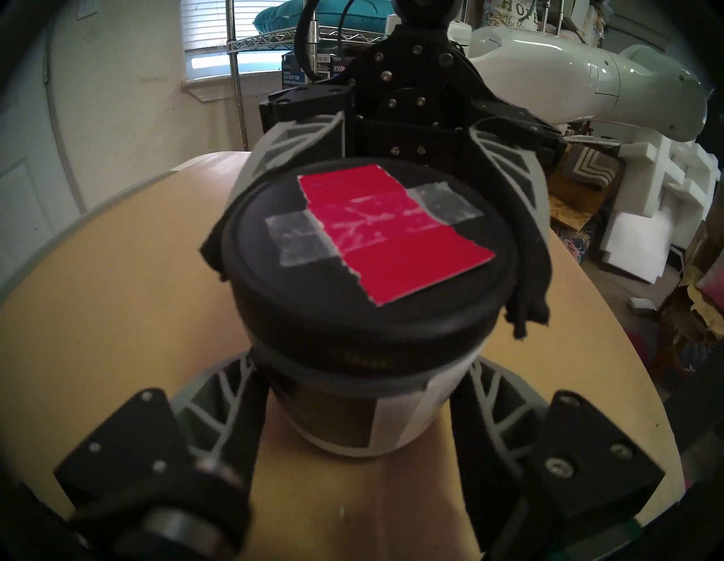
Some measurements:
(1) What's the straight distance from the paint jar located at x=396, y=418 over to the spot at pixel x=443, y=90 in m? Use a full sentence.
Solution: The direct distance between the paint jar located at x=396, y=418 and the spot at pixel x=443, y=90 works out to 0.139 metres.
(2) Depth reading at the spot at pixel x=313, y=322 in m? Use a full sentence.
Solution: The z-distance from the camera to the spot at pixel x=313, y=322 is 0.046 metres.
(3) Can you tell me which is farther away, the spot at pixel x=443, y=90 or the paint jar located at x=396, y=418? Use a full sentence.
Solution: Depth comparison of the spot at pixel x=443, y=90 and the paint jar located at x=396, y=418: the farther is the spot at pixel x=443, y=90.
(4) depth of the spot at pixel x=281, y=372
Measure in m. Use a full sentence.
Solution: The distance from the camera to the spot at pixel x=281, y=372 is 0.062 metres.
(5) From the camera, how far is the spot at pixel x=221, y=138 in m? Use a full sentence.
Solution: Along the camera's viewing axis, the spot at pixel x=221, y=138 is 0.854 metres out.
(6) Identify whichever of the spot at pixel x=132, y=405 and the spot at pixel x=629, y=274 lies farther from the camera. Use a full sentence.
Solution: Between the spot at pixel x=132, y=405 and the spot at pixel x=629, y=274, the greater distance from the camera belongs to the spot at pixel x=629, y=274.
